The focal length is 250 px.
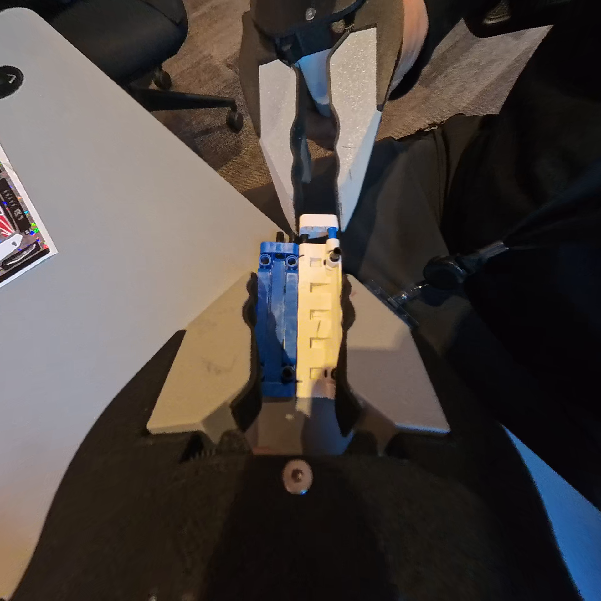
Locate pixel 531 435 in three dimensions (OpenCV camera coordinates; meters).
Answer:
(0.197, 0.115, 0.215)

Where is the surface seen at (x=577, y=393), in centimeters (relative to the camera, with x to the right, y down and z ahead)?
(22.5, 7.5, 20.4)

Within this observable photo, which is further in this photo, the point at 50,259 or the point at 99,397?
the point at 50,259

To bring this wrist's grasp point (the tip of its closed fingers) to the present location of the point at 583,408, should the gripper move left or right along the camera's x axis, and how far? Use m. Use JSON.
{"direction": "right", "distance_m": 0.237}

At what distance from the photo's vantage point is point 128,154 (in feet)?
0.60

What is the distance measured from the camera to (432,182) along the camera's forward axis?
283mm

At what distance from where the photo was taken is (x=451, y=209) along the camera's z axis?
0.829ft

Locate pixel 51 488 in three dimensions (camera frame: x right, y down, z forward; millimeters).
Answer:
(-129, 97, 131)

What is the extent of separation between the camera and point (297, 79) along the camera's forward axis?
0.15 meters

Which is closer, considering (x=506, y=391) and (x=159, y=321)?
(x=159, y=321)

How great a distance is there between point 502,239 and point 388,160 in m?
0.18

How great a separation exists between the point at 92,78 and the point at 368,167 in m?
0.26

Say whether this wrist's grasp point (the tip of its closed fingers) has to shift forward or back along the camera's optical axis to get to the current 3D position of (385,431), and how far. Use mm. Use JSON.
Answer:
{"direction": "back", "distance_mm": 88}

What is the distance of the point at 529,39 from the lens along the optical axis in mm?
1104

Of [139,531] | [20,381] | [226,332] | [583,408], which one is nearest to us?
[139,531]

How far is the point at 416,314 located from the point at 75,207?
0.956ft

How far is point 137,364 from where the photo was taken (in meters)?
0.15

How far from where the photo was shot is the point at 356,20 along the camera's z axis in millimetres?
132

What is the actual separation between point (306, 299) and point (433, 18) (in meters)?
0.22

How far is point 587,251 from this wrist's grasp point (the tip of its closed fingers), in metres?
0.18

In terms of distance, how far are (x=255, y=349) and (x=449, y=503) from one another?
0.199 feet

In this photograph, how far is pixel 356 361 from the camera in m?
0.08

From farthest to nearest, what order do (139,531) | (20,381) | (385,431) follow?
(20,381) → (385,431) → (139,531)

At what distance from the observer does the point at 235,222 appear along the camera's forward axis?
6.61 inches

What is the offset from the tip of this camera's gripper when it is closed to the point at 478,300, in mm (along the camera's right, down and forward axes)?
(167, 15, 83)

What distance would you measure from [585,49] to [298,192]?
0.18 m

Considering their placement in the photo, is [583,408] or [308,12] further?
[583,408]
